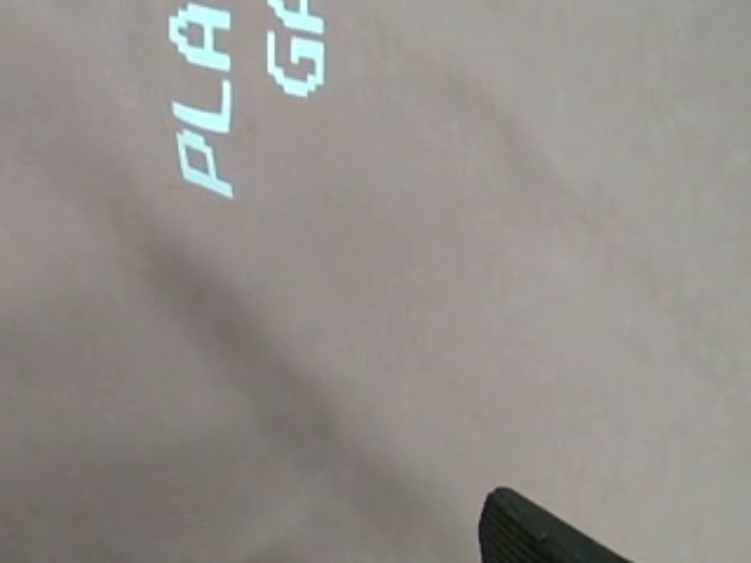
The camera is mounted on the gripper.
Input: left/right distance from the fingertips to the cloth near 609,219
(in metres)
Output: Approximately 0.089 metres right.
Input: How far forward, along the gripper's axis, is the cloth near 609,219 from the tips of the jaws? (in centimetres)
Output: The cloth near 609,219 is 9.1 centimetres ahead.
